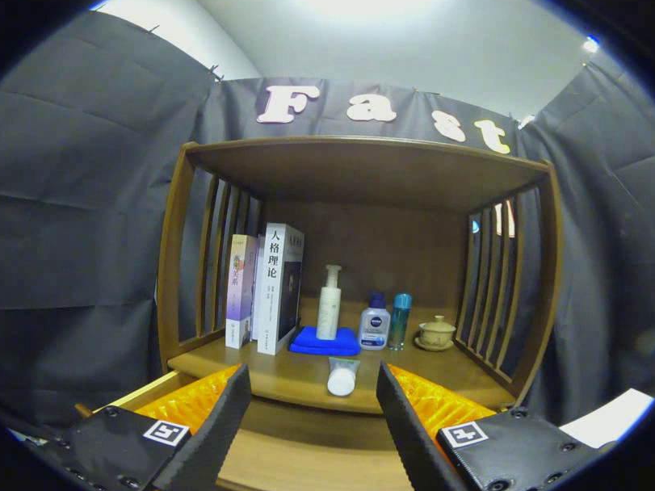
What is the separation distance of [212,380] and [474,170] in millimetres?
432

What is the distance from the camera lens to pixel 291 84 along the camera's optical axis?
42.34 inches

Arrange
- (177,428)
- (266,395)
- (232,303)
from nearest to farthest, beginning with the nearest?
(177,428), (266,395), (232,303)

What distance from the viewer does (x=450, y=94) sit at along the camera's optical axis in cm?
134.7

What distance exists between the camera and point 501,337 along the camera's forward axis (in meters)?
0.350

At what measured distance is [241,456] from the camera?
8.49 inches

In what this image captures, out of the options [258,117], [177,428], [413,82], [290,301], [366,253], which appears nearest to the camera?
[177,428]

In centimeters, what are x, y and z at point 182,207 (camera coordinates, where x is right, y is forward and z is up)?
(-22.3, 36.2, 7.0)

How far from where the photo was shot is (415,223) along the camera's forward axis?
61.6 centimetres

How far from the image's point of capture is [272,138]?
34.4cm

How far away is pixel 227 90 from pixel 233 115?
22.1 centimetres

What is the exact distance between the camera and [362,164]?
407mm

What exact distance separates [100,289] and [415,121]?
4.882 ft

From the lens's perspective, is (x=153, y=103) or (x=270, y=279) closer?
(x=270, y=279)

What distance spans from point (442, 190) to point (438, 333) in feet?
1.065

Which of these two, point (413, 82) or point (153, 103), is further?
point (413, 82)

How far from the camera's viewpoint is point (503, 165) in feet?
1.003

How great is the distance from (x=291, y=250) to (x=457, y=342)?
422 mm

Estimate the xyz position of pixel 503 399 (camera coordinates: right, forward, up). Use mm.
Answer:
(240, 234, -228)

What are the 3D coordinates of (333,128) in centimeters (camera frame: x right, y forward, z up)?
(2.7, 103.9, 57.9)

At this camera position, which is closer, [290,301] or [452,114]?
[290,301]

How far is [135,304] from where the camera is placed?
68.0cm

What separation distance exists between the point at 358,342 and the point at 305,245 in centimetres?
28.9
